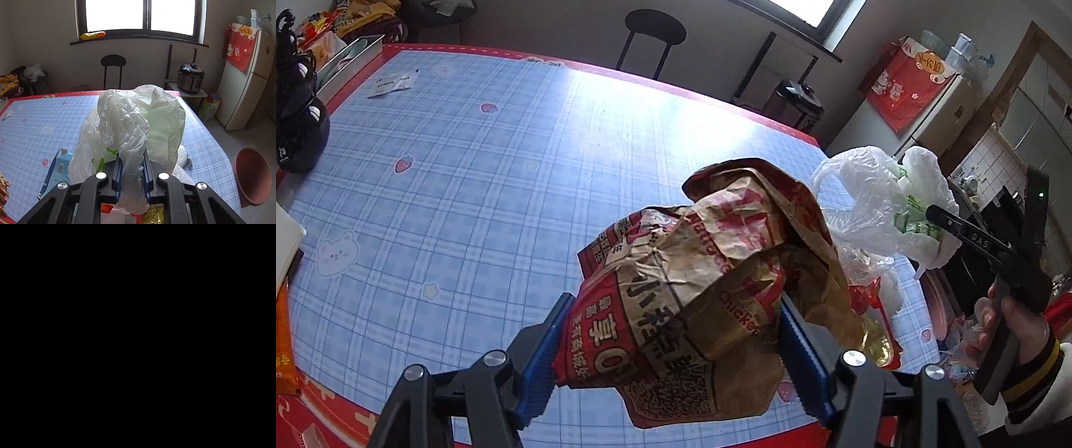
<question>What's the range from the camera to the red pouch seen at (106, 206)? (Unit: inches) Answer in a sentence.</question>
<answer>I'd say 7.3 inches.</answer>
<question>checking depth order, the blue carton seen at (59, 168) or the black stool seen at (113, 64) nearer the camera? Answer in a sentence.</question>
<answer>It's the blue carton.</answer>
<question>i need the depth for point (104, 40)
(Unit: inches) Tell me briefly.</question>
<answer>Somewhere near 43.5 inches.</answer>
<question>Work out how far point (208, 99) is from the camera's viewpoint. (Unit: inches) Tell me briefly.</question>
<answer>Approximately 58.7 inches.</answer>
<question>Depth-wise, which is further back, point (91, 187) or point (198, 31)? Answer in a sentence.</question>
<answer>It would be point (198, 31).</answer>
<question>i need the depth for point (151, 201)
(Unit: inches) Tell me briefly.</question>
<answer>Depth: 2.4 inches.</answer>
